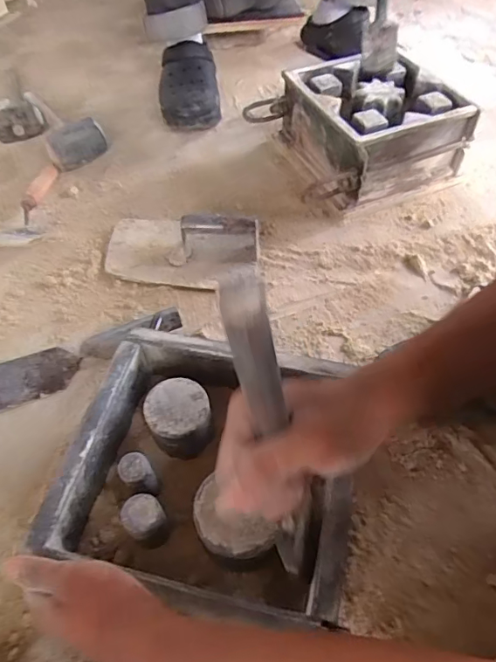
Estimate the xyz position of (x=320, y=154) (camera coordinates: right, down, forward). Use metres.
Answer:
(0.118, -0.285, 0.790)

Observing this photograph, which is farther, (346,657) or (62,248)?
(62,248)

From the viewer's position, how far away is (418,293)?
693mm

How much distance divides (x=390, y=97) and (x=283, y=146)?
0.659ft

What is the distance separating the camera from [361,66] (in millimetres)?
822

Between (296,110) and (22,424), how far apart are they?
2.106ft

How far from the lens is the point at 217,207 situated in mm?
767

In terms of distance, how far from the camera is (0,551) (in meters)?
0.487

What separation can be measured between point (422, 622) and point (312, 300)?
0.388 m

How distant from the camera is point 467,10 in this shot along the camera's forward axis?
1308 mm

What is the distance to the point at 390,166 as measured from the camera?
754 millimetres

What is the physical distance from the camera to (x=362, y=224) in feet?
2.555

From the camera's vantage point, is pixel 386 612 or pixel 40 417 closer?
pixel 386 612

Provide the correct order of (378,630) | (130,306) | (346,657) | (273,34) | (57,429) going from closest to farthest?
(346,657)
(378,630)
(57,429)
(130,306)
(273,34)

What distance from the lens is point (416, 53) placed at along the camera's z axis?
116.5 cm

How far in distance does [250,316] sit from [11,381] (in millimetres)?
505

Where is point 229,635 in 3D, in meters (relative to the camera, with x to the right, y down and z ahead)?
(-0.010, 0.169, 0.271)

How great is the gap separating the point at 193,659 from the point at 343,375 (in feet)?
0.890

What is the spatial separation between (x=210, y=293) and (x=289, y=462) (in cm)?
45.1

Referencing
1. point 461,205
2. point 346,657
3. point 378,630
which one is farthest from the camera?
point 461,205

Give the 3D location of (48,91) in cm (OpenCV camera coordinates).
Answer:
(-42.7, -51.3, 104.7)

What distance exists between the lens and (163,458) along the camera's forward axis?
18.80 inches

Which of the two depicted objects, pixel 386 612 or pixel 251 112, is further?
pixel 251 112
